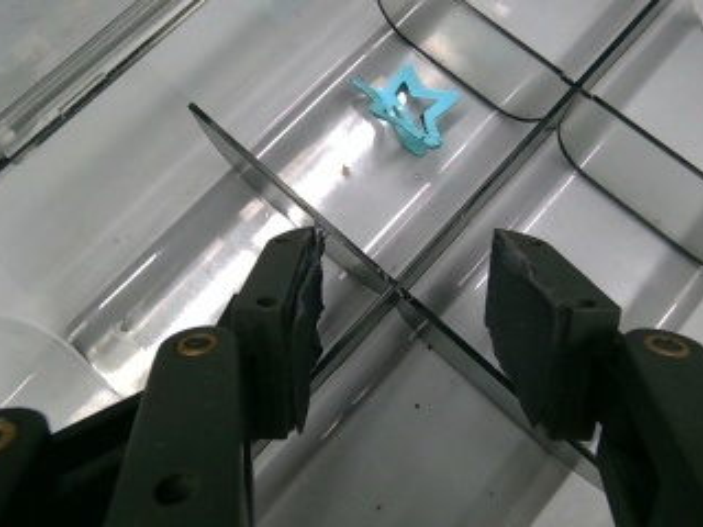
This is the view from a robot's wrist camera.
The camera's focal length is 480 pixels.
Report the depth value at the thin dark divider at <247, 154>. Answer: 10.1 centimeters.
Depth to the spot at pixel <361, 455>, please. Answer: 10.8 centimeters.
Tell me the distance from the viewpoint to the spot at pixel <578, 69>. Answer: 12.8 centimeters.
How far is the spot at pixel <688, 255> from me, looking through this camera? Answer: 11.5 centimeters.
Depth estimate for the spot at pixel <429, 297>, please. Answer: 11.5 centimeters.
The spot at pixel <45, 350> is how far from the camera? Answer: 11.9 centimeters.
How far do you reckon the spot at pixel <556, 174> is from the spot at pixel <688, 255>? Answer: 3.8 centimeters.
